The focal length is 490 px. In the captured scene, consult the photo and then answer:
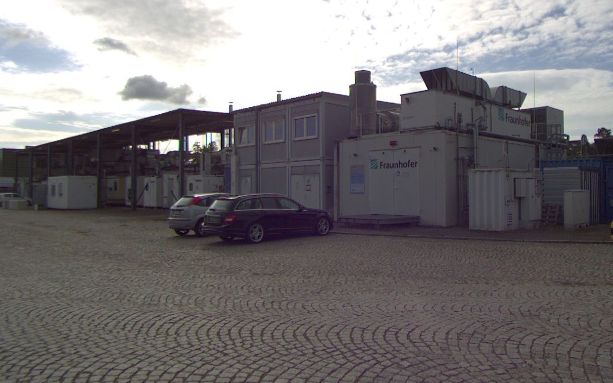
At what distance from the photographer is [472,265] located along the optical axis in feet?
33.1

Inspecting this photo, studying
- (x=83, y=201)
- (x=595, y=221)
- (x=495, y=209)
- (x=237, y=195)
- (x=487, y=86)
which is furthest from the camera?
(x=83, y=201)

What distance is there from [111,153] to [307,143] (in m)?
34.9

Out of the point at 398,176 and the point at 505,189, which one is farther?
the point at 398,176

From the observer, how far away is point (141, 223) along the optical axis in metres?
22.6

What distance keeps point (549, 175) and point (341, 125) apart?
959 cm

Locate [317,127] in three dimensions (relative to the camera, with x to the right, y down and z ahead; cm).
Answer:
(52, -283, 2252)

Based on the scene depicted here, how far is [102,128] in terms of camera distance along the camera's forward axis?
4770 cm

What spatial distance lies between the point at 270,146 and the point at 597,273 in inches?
726

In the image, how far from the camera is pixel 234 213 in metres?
14.7

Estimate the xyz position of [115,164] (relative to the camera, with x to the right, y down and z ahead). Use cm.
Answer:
(-1992, -279, 5270)

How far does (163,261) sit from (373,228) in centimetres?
775

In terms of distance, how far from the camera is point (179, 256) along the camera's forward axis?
1181 centimetres

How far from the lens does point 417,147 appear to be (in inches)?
724

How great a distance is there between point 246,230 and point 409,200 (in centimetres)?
705

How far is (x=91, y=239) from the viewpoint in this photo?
16139 mm

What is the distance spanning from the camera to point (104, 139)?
5373 centimetres

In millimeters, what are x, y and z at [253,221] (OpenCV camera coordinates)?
(-1585, 870, 14984)

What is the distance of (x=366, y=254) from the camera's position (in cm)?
1164

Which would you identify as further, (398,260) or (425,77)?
(425,77)

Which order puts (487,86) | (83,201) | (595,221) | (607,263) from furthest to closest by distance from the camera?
(83,201), (487,86), (595,221), (607,263)

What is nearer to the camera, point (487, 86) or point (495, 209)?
point (495, 209)

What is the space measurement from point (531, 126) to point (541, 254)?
1524 cm
